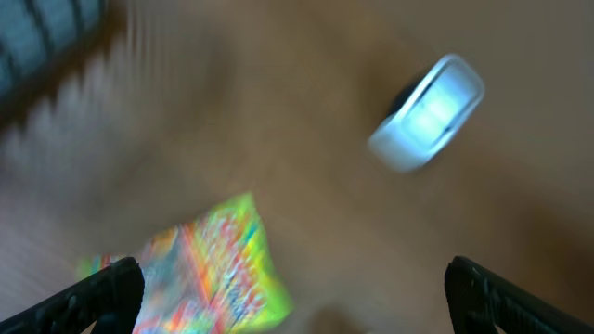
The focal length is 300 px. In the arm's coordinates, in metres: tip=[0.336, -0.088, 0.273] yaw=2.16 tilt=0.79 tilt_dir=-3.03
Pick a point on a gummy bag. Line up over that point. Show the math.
Gummy bag: at (215, 292)
Going straight down, the gripper lands at: (193, 245)
Offset right in the image ≈ 0.028 m
Offset up in the image ≈ -0.052 m
Image right, in the arm's axes = (cos(yaw), sin(yaw)) = (cos(2.16), sin(2.16)) = (-0.556, 0.831)
Image up, in the arm's axes = (-sin(yaw), cos(yaw)) = (-0.831, -0.556)
Move = offset right * image right + offset up * image up = 0.028 * (-0.556, 0.831) + (-0.052) * (-0.831, -0.556) = (0.028, 0.052) m
New position = tip + move = (0.336, -0.088) + (0.028, 0.052) = (0.364, -0.036) m
Length of the move = sqrt(0.028^2 + 0.052^2) = 0.059 m
Already lined up (within 0.02 m)? 0.059 >= 0.02, so no
